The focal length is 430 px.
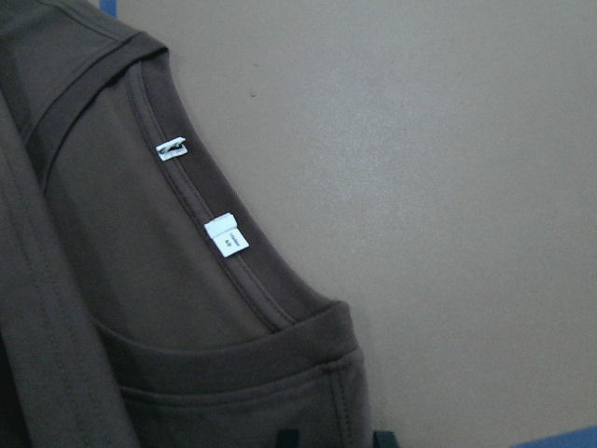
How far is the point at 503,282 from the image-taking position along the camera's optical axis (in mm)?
191

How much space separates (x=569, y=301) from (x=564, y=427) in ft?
0.172

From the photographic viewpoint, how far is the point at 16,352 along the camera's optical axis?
169 millimetres

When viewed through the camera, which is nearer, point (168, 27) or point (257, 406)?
point (257, 406)

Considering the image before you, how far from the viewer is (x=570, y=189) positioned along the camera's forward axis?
0.211 metres

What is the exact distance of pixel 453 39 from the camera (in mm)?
253

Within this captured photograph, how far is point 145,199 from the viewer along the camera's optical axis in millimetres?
210

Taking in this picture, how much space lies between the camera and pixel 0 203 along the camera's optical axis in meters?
0.195

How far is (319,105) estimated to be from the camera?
23.4cm

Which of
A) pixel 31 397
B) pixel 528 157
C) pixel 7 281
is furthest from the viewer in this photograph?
pixel 528 157

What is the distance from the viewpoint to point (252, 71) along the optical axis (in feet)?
0.800

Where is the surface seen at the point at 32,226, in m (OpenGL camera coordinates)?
(-0.119, -0.002, -0.192)

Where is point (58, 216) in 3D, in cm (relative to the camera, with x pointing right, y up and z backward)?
(-11.7, 0.3, -20.9)

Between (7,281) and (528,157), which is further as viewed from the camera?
(528,157)

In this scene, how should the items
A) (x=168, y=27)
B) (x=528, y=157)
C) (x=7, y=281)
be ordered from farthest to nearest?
(x=168, y=27) → (x=528, y=157) → (x=7, y=281)

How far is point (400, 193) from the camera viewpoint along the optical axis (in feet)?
0.692

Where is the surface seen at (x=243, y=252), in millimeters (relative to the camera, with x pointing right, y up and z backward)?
(-25, -14, -197)

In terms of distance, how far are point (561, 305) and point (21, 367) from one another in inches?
8.77

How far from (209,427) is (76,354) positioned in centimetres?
5.9

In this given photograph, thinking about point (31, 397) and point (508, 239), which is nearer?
point (31, 397)

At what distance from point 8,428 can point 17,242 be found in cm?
7.6

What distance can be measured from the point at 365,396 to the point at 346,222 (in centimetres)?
7.7

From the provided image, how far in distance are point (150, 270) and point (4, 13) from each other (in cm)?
20.3
